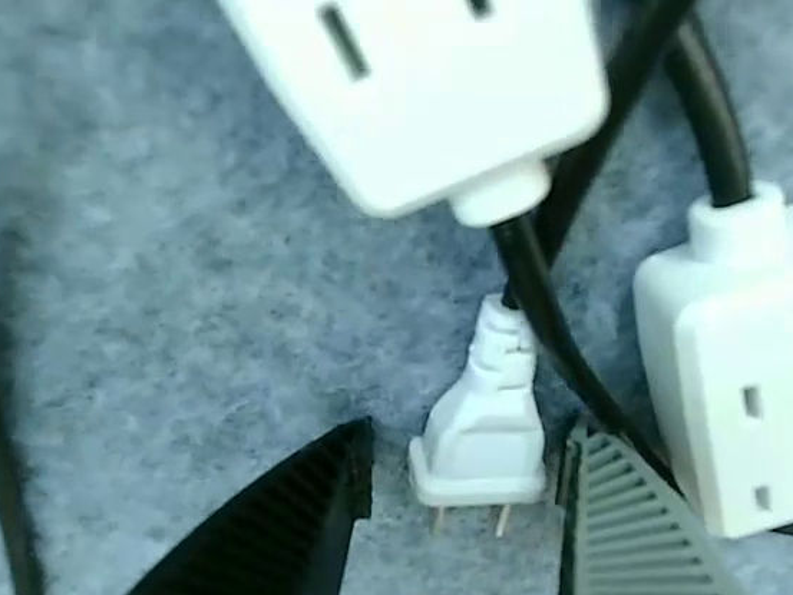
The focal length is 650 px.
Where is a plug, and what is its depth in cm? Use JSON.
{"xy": [481, 430], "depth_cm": 10.9}
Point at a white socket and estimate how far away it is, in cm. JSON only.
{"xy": [759, 373], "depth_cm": 9.1}
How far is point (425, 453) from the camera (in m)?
0.117
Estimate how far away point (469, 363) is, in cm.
10.4
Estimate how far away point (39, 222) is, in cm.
8.8
